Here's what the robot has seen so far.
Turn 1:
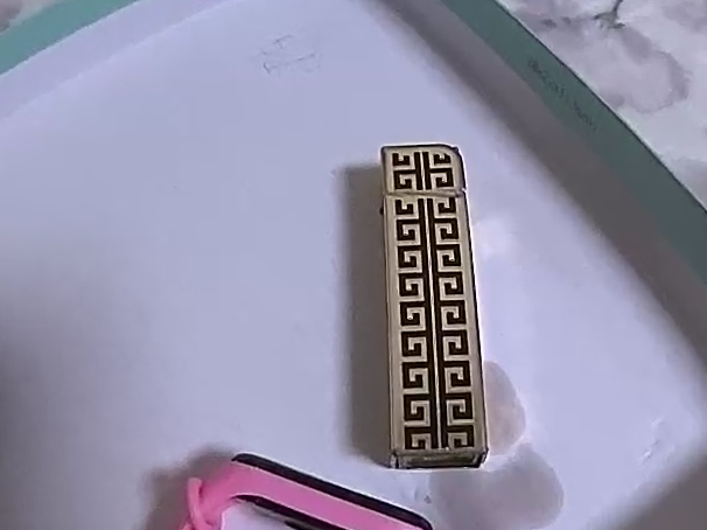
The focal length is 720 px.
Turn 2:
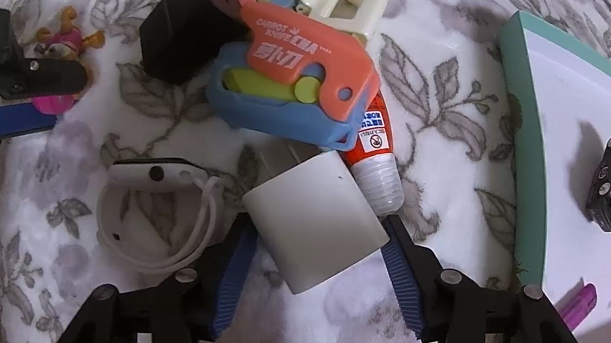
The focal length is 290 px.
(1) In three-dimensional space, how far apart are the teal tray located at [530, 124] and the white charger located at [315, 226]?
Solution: 12.2 cm
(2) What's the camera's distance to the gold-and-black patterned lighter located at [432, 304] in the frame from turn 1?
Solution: 16.0 cm
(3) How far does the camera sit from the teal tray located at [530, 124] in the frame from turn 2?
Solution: 12.4 cm
